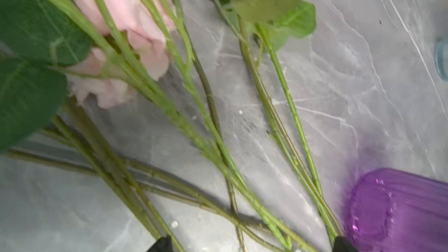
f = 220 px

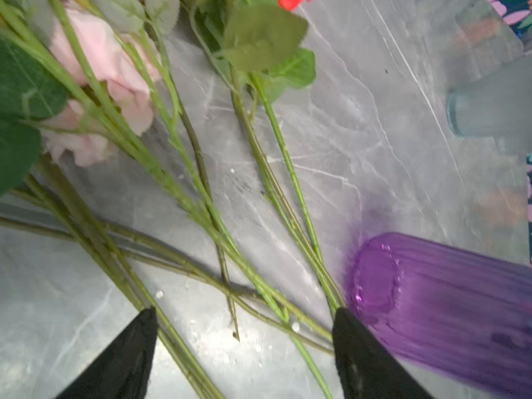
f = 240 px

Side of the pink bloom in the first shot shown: left.
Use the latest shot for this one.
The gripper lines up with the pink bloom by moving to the left.
